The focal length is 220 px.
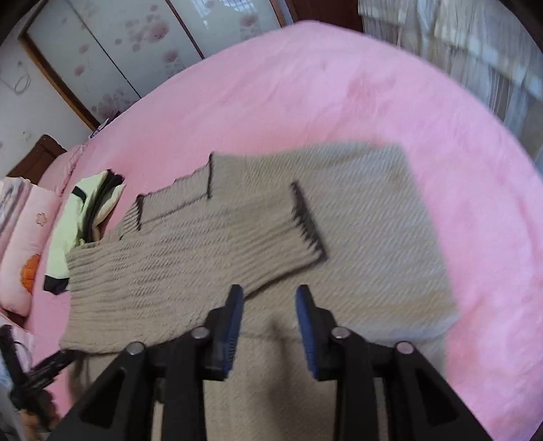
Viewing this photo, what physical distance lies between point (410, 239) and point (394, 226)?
0.060 feet

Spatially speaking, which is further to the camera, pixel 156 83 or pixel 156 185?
pixel 156 83

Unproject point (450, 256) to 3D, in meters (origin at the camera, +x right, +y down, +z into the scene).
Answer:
(0.157, 0.028, 0.143)

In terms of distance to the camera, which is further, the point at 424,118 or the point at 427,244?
the point at 424,118

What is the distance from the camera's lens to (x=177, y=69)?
1428 millimetres

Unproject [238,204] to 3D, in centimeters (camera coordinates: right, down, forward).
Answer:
(-3.6, -1.8, 23.8)

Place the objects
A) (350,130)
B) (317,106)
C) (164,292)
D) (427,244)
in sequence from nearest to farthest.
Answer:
(427,244) → (164,292) → (350,130) → (317,106)

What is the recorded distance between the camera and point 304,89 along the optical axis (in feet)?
1.185

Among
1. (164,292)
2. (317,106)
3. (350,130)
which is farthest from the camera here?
(317,106)

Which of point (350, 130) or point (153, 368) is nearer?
point (153, 368)

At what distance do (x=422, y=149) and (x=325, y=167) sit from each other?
12.8 cm

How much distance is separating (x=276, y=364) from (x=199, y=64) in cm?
129.2

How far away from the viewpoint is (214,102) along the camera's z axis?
0.473m

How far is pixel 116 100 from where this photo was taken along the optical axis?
148.8cm

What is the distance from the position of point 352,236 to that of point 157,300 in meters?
0.210

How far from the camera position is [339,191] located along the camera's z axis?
7.89 inches

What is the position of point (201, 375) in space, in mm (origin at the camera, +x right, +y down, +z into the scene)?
(-25, 54, 59)

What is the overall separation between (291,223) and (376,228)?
0.077m

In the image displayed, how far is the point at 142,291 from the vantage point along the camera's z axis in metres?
0.220

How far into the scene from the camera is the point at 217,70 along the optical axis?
26.42 inches

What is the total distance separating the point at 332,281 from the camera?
165 mm

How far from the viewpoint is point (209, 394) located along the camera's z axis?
0.147 meters

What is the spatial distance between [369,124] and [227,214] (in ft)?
0.728
